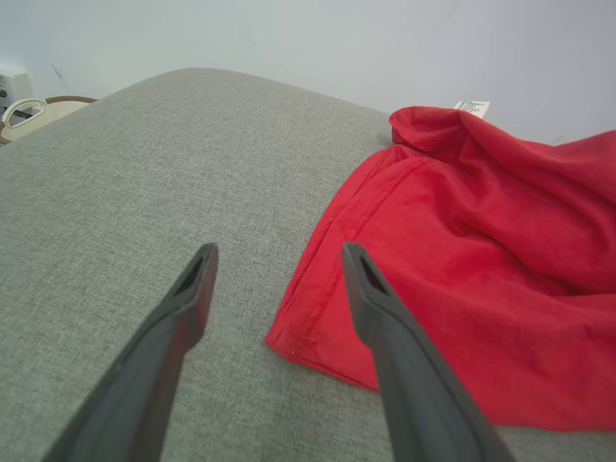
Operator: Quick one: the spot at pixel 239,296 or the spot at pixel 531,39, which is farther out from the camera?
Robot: spot at pixel 531,39
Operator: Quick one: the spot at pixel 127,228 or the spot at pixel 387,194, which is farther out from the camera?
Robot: spot at pixel 387,194
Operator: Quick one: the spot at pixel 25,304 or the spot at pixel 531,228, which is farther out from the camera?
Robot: spot at pixel 531,228
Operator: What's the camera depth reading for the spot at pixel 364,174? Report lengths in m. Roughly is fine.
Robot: 0.24
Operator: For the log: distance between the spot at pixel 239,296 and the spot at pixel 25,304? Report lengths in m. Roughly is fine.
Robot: 0.10
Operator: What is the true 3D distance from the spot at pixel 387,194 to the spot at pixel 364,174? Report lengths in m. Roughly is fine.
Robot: 0.03
